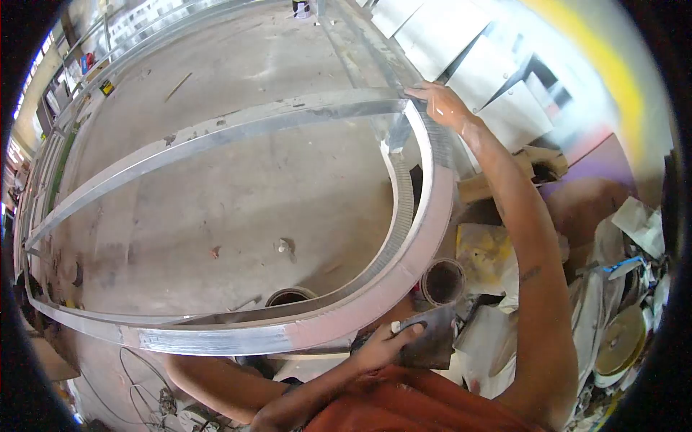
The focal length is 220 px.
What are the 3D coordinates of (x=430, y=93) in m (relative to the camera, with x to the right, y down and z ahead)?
(0.172, -0.224, 0.370)

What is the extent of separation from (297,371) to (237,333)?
0.594m

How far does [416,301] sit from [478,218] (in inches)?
18.67

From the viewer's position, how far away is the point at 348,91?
451mm

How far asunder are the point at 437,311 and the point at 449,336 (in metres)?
0.056

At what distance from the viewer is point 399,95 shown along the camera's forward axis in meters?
0.454

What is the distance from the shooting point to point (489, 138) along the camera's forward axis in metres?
0.312

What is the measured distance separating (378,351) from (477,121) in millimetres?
434

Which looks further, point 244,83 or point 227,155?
point 244,83

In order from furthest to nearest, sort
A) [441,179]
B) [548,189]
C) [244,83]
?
1. [244,83]
2. [548,189]
3. [441,179]

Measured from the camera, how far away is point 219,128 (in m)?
0.391

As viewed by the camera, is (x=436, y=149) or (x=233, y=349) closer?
(x=233, y=349)

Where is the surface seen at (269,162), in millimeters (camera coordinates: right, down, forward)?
(-315, -190, 904)

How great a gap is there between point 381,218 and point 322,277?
0.338m

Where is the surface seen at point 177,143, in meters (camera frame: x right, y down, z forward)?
(-0.362, -0.139, 0.369)

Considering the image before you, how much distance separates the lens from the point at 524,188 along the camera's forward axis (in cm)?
24.6

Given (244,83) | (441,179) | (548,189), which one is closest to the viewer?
(441,179)

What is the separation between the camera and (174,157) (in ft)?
1.270

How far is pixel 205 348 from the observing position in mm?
255

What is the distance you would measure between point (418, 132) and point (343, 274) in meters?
0.578

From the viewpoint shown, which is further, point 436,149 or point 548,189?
point 548,189

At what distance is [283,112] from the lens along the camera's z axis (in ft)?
1.343

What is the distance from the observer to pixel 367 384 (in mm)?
275
